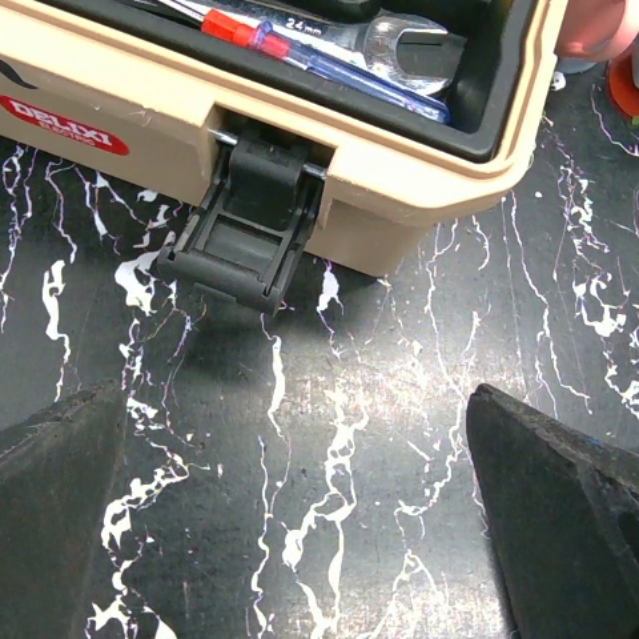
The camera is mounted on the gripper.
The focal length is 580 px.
**To move the pink cup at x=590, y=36 toward the frame edge it is already nearest, should the wrist yaw left or right?
(A) right
(B) left**
B

**In a sideways sweep starting at the far left edge of the camera view, does the gripper line up with the pink cup after or before its current spot?
(A) before
(B) after**
B

